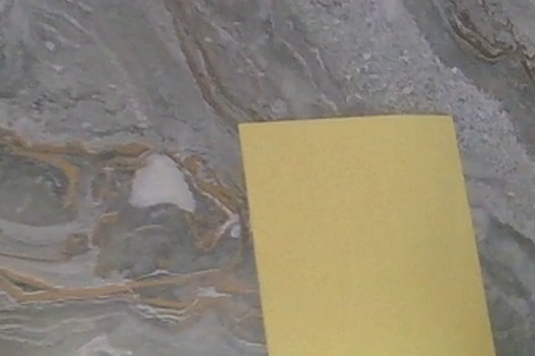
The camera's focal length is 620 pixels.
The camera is 17.8 centimetres above the countertop.
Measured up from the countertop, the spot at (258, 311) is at 0.0 centimetres.
